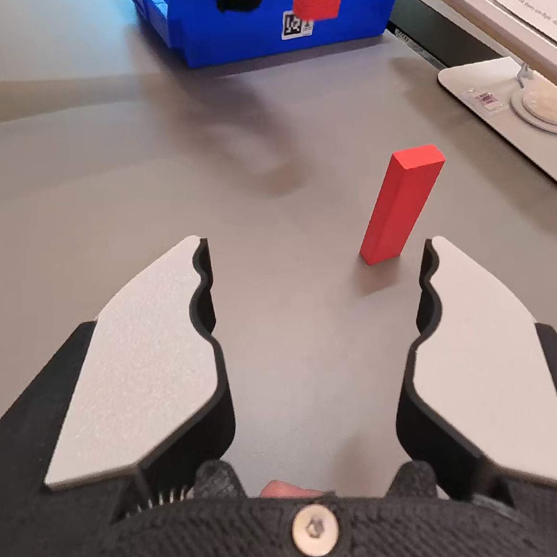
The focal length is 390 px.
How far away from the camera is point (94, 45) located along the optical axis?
0.421m

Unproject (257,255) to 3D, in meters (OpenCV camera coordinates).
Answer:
(-0.012, -0.017, 0.280)

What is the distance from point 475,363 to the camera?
0.250 ft

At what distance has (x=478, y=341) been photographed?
8.0 centimetres

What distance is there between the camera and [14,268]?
26.6cm

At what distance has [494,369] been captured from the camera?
2.93 inches

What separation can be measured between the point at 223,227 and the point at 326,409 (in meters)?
0.149

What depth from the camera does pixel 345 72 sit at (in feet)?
1.397

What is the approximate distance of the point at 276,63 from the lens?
426 millimetres

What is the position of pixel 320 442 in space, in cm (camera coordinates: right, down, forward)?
(2.5, 8.7, 21.3)

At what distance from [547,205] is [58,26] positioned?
53.8 cm

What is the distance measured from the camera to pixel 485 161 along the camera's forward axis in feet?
1.153

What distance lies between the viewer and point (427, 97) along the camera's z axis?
1.338 ft

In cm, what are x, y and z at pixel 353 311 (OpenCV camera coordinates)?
(5.2, 2.1, 25.7)
